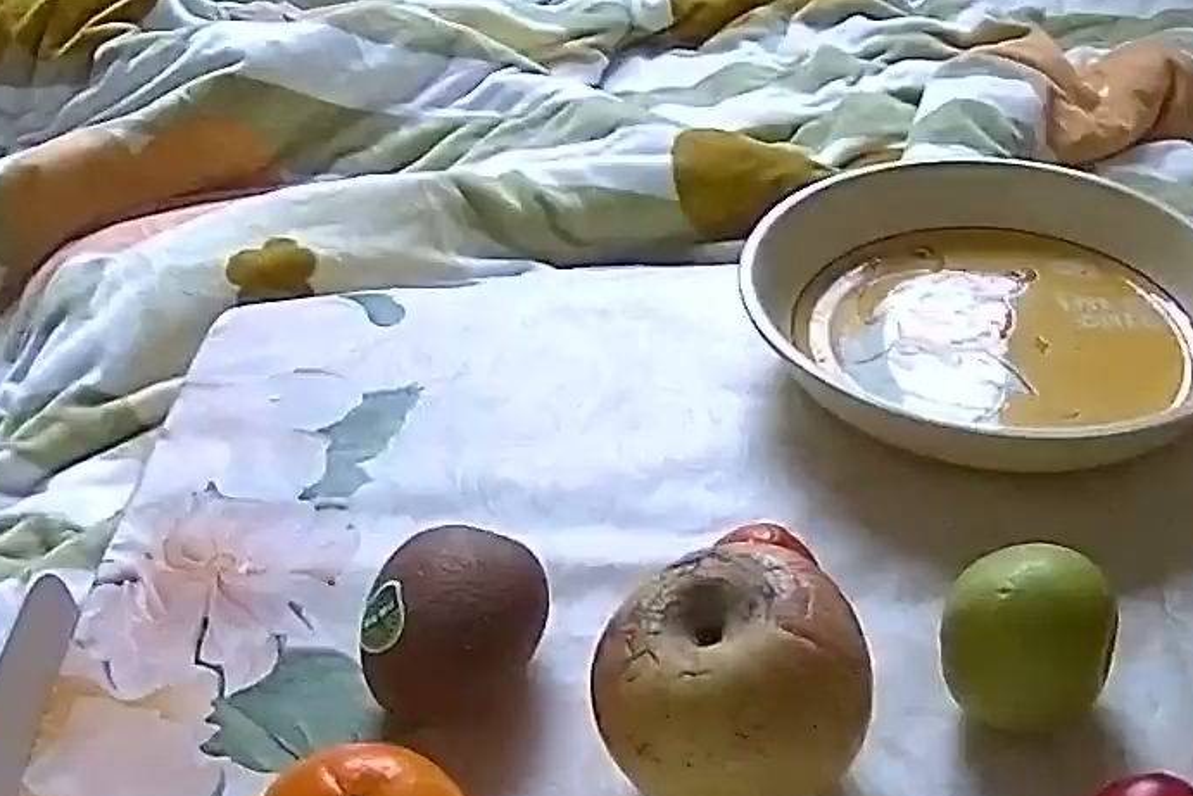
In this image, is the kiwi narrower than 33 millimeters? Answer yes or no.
no
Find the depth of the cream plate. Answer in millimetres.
489 millimeters
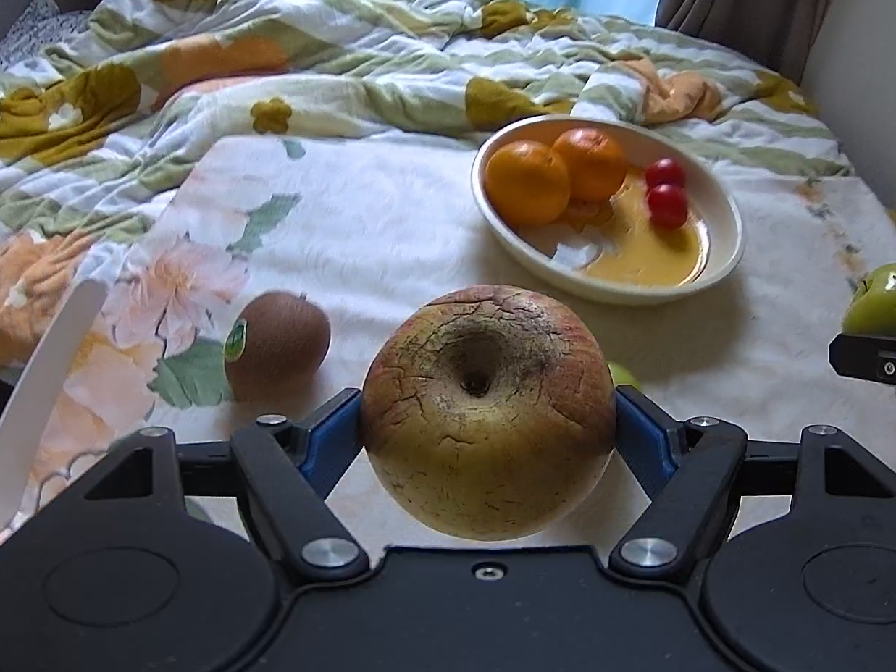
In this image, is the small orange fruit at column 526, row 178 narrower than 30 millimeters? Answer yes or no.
no
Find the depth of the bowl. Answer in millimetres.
425 millimeters
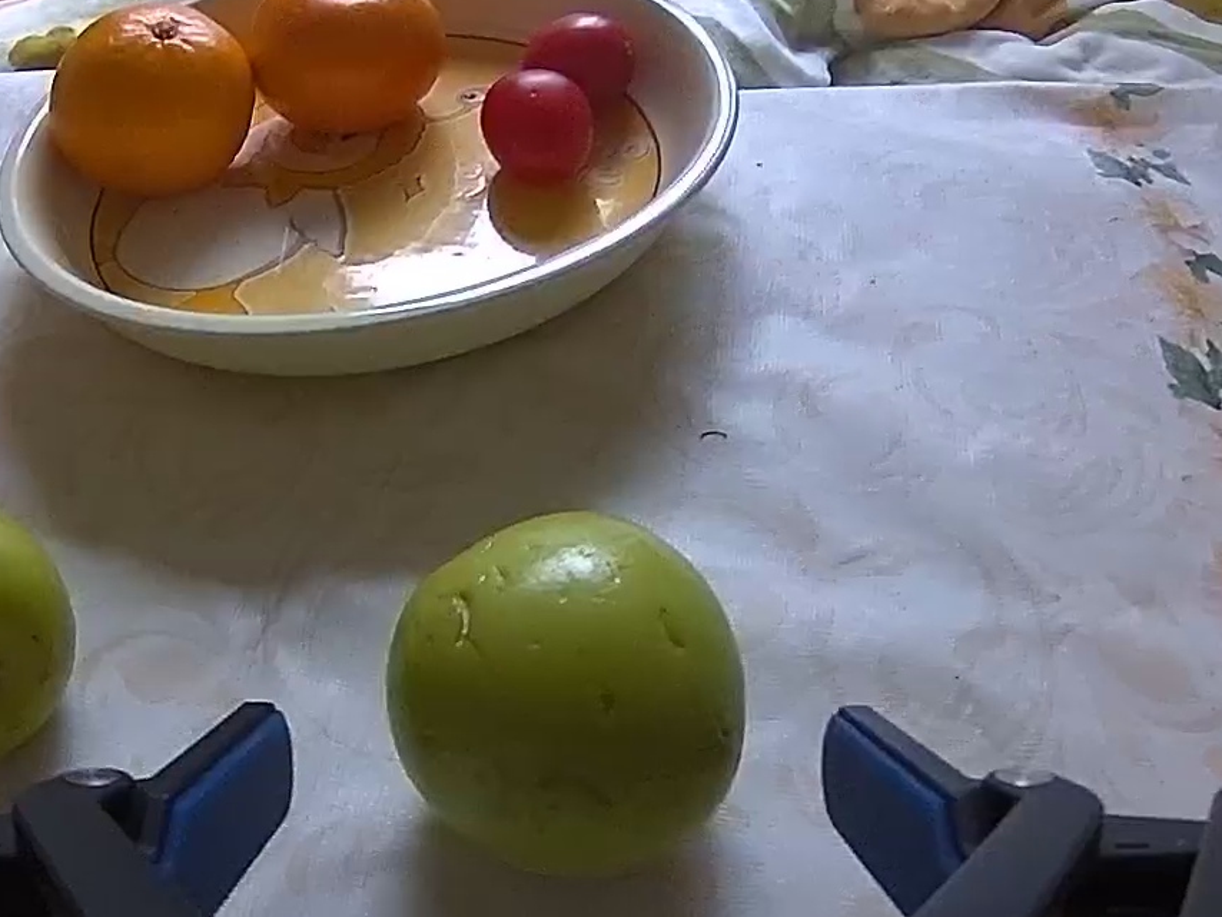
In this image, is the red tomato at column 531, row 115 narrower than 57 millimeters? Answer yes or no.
yes
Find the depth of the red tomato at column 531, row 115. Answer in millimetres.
263 millimeters
